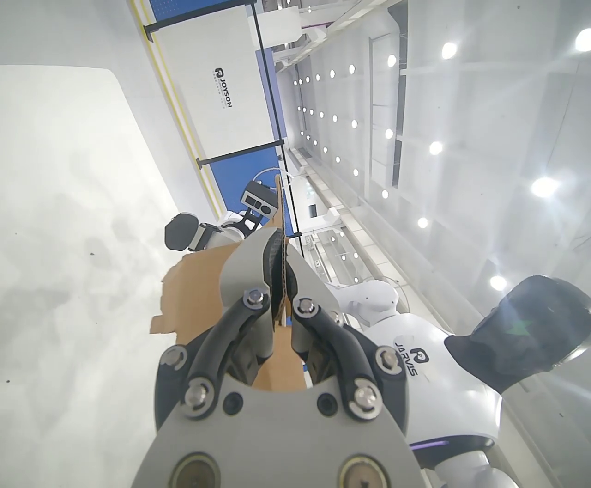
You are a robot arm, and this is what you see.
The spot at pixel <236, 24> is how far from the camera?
Approximately 2.15 metres.
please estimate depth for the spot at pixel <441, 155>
Approximately 3.70 metres.
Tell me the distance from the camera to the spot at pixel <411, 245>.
Approximately 4.97 metres.
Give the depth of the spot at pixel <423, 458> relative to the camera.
Approximately 0.37 metres.
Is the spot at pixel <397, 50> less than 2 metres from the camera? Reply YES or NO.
NO.
